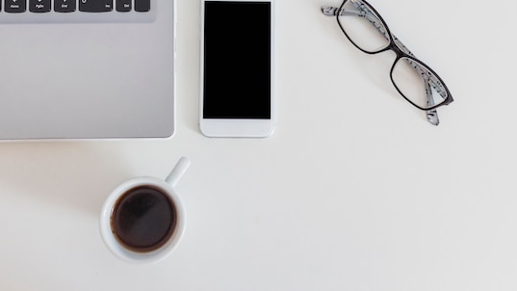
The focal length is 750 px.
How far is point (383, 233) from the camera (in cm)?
68.3
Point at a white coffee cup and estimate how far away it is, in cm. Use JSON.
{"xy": [171, 198], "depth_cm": 63.3}
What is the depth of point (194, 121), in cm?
68.4
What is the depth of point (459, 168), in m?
0.691
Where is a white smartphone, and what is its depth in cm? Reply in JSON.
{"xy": [238, 59], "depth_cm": 68.3}
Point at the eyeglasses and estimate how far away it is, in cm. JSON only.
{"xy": [404, 60], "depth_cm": 69.7}
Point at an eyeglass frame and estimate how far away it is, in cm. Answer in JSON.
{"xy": [399, 56], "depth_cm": 69.2}
